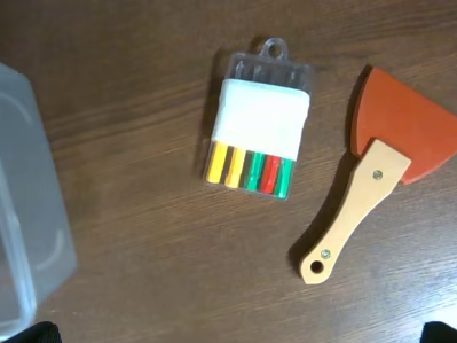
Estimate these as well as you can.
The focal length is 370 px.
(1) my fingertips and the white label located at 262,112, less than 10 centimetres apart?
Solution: no
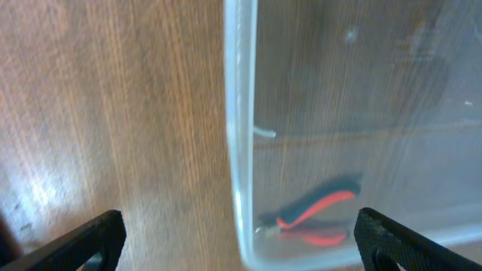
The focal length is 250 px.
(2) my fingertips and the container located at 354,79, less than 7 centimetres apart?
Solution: no
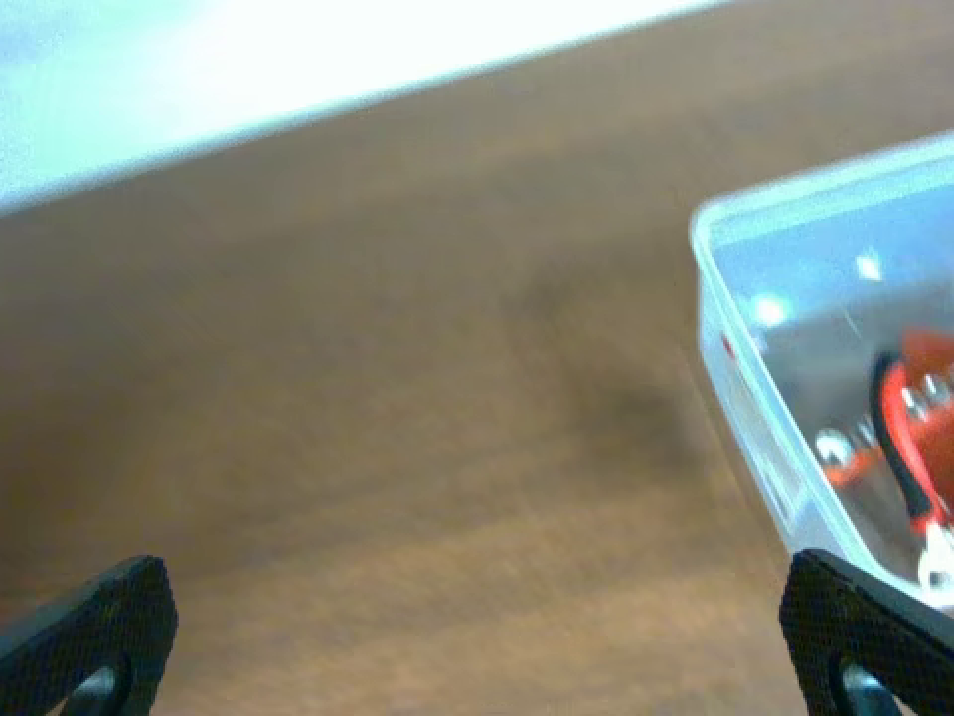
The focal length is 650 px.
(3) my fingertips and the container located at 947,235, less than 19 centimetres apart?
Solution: no
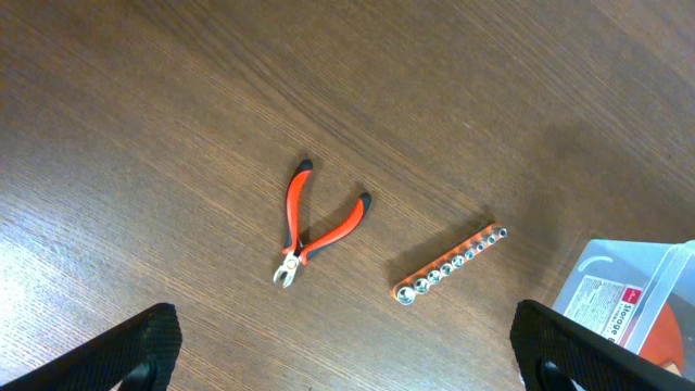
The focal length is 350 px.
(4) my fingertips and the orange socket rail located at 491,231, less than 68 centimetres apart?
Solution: yes
